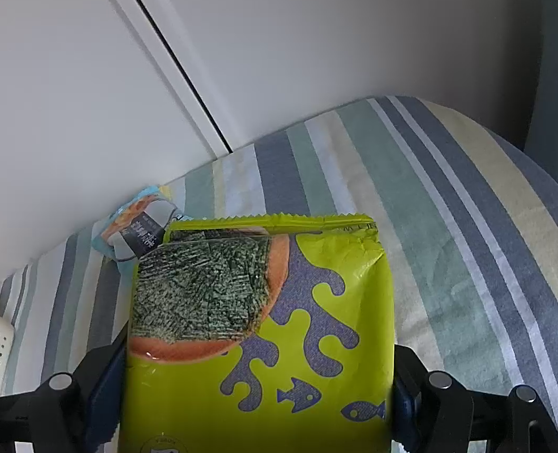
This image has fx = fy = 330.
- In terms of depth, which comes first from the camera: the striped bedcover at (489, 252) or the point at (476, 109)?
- the striped bedcover at (489, 252)
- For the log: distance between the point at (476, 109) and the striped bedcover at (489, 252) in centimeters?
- 28.4 centimeters
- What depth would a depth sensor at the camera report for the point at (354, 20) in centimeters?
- 24.6 centimeters
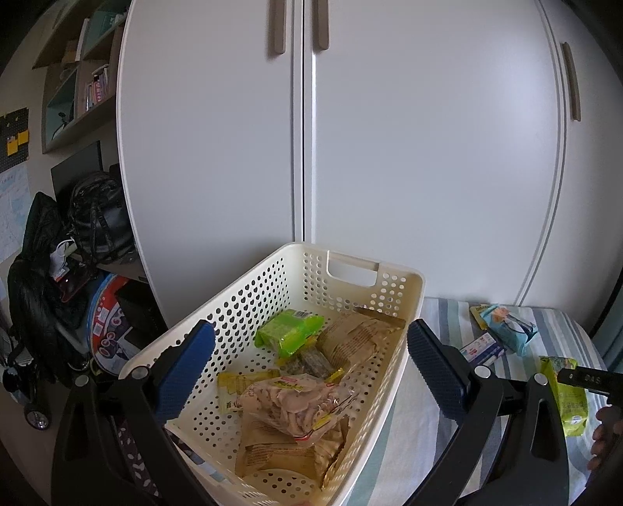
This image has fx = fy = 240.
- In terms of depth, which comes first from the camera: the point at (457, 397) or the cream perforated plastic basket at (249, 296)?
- the point at (457, 397)
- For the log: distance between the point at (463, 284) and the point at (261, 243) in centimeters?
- 36.0 centimeters
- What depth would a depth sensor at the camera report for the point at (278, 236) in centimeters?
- 39.1 centimeters
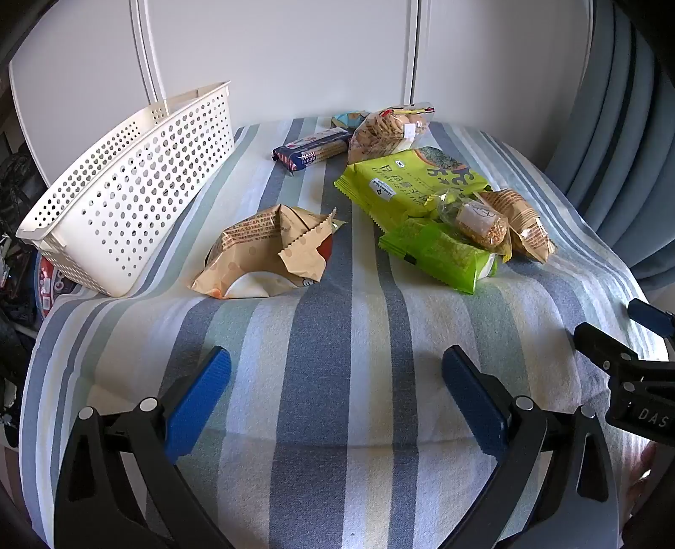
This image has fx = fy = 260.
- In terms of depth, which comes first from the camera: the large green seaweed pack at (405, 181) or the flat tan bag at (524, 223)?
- the flat tan bag
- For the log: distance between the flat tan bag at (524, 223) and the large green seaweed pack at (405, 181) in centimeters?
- 10.6 centimeters
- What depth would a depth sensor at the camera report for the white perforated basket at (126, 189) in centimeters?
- 15.1 centimeters
